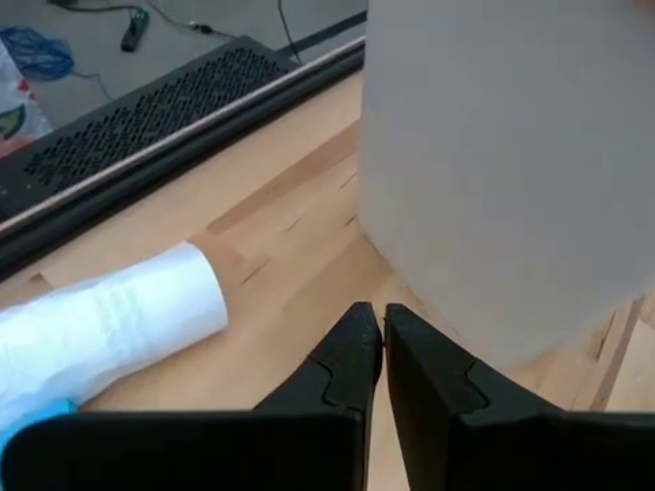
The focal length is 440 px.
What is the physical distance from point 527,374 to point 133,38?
2.08m

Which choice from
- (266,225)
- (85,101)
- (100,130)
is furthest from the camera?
(85,101)

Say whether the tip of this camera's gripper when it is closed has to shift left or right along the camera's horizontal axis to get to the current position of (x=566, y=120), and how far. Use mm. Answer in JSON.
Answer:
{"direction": "right", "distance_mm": 64}

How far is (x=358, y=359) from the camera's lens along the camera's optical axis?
2.94 inches

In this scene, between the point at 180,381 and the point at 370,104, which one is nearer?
the point at 370,104

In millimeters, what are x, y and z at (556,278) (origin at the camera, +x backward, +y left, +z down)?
(-186, -98, 14)

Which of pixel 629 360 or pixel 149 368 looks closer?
pixel 149 368

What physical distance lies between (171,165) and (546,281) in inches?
11.34

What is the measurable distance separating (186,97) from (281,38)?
1.42 m

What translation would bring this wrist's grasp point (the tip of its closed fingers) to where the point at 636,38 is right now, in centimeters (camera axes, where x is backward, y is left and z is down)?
(-0.3, -6.7, -7.4)

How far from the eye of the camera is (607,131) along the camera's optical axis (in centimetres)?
13.0

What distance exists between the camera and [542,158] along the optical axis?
157 millimetres

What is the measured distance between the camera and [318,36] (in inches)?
83.44

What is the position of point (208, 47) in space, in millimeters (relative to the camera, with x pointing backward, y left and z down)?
(-1934, 516, -861)

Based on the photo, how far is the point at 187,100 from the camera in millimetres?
805

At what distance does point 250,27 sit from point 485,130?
216.7 cm

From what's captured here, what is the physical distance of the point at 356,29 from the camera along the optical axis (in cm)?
221.0

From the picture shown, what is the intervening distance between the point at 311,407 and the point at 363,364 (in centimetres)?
1.6

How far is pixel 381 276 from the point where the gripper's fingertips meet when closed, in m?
0.23

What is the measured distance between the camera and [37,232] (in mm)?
297

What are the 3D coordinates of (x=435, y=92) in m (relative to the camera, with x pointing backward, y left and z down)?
(-0.185, -0.046, -0.065)

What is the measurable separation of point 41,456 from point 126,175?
0.34 meters

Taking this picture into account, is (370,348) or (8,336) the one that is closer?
(370,348)

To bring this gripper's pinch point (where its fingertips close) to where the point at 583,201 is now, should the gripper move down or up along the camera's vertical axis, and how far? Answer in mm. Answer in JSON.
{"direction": "up", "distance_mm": 36}

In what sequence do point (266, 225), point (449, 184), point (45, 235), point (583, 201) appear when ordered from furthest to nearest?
point (266, 225) > point (45, 235) > point (449, 184) > point (583, 201)

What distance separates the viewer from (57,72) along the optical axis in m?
1.68

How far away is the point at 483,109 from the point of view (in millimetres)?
167
